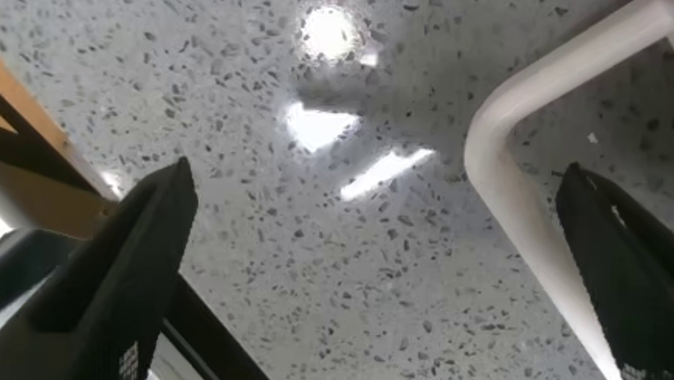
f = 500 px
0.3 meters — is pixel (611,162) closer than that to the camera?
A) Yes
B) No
A
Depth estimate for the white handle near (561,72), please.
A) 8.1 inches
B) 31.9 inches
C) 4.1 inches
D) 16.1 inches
C
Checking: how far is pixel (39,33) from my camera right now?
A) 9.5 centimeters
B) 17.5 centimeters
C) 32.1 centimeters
B
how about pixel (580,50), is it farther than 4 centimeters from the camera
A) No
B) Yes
B
